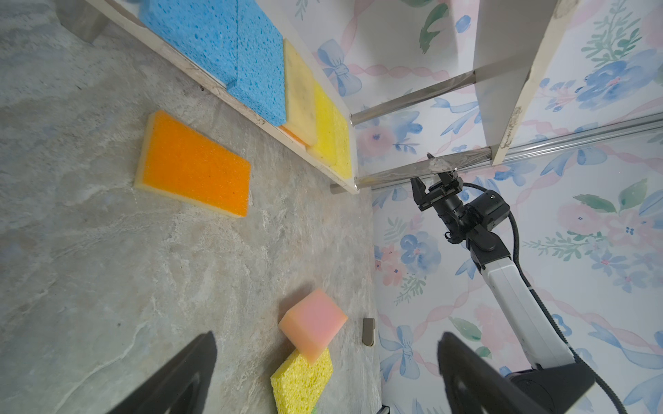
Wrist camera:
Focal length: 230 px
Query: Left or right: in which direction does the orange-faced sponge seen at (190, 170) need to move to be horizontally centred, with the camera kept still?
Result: Right.
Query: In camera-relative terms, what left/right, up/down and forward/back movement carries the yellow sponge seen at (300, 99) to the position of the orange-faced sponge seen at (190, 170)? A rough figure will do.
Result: 102 mm left, then 105 mm down, then 84 mm back.
